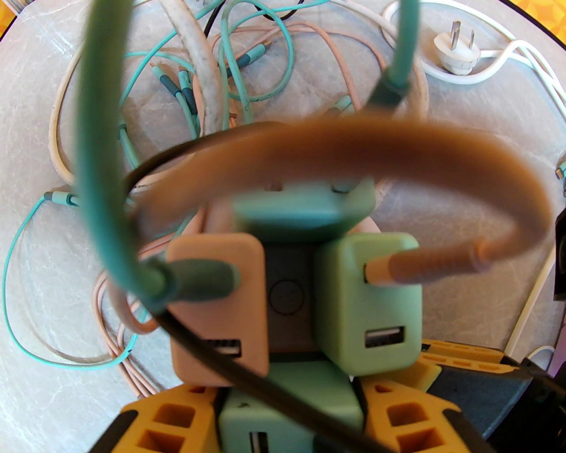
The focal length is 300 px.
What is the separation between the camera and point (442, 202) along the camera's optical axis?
156mm

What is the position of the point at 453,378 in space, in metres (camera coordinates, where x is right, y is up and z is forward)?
(0.056, -0.046, 0.076)

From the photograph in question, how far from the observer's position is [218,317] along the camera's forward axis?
0.069 metres

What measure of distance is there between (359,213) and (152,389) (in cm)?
15.6

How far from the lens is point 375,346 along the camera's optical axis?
0.072 m

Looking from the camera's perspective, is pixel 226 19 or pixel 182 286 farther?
pixel 226 19

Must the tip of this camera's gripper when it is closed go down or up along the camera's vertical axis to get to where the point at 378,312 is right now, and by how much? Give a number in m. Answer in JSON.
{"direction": "up", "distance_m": 0.027}

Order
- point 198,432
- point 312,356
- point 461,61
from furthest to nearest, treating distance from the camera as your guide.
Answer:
point 461,61, point 312,356, point 198,432

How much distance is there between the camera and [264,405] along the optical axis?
0.062 metres

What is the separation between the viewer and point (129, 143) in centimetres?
15.5

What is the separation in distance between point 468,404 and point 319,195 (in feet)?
0.274

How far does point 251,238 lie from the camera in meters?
0.073

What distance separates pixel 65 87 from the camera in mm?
163

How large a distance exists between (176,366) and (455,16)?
0.315 m

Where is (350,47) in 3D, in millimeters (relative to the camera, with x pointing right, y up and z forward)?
(45, 127, 164)

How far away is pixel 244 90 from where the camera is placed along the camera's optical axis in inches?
6.08

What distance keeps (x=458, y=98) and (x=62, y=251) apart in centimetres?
29.0

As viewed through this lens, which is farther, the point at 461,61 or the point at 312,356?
the point at 461,61

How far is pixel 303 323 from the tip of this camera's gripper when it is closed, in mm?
22

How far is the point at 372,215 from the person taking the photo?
0.156 metres

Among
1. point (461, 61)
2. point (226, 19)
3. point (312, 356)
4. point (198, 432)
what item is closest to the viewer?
point (198, 432)

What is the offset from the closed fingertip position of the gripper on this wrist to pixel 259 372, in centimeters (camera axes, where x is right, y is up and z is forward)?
(-0.1, 1.2, -2.3)

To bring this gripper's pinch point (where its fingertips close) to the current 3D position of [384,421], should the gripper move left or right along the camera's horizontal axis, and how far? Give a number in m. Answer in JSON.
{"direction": "right", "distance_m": 0.029}

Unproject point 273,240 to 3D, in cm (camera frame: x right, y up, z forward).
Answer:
(-0.3, -0.1, 9.6)

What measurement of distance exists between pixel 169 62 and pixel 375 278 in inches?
7.40

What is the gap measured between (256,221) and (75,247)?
5.87 inches

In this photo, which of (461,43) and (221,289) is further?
(461,43)
